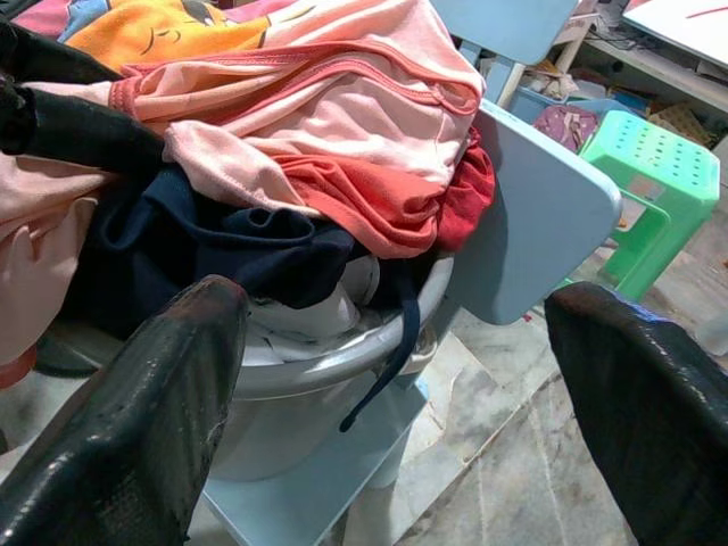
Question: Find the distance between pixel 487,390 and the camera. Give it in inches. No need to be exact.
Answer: 39 in

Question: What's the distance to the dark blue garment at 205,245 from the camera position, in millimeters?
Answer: 224 mm

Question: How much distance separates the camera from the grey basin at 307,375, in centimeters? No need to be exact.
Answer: 26 cm

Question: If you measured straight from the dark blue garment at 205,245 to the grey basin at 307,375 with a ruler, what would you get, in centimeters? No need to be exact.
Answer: 9 cm

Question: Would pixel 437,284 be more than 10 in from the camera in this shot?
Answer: Yes

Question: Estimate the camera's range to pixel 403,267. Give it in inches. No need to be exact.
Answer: 13 in

